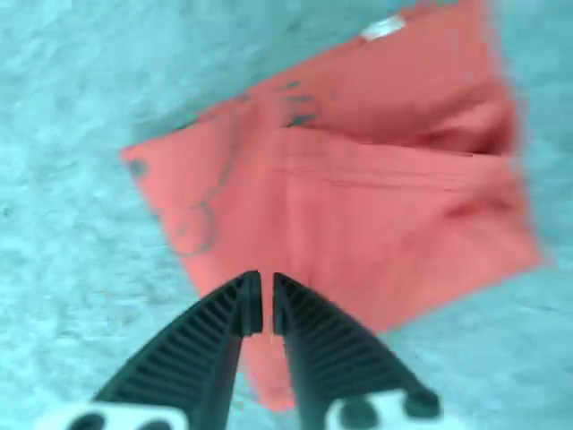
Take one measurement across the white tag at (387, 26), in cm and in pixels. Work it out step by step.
True span ≈ 2.1 cm
Edge pixels: (362, 36), (404, 20)
Apparent span = √((404 - 362)² + (36 - 20)²) = 45 px
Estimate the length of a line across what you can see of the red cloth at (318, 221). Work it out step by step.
True span ≈ 18.0 cm
Edge pixels: (195, 283), (514, 124)
Apparent span = √((514 - 195)² + (283 - 124)²) = 356 px
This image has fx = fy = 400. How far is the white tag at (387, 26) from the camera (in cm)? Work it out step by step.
Distance from the camera = focal length · true span / apparent span = 400 · 2.1 / 45 = 18.7 cm
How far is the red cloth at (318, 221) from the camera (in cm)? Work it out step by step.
Distance from the camera = focal length · true span / apparent span = 400 · 18.0 / 356 = 20.2 cm
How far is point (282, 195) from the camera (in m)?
0.203
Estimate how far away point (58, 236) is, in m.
0.212
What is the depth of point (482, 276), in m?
0.214
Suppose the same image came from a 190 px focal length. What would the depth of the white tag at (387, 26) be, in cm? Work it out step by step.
Distance from the camera = focal length · true span / apparent span = 190 · 2.1 / 45 = 8.9 cm
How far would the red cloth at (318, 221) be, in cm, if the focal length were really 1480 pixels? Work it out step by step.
Distance from the camera = focal length · true span / apparent span = 1480 · 18.0 / 356 = 74.8 cm
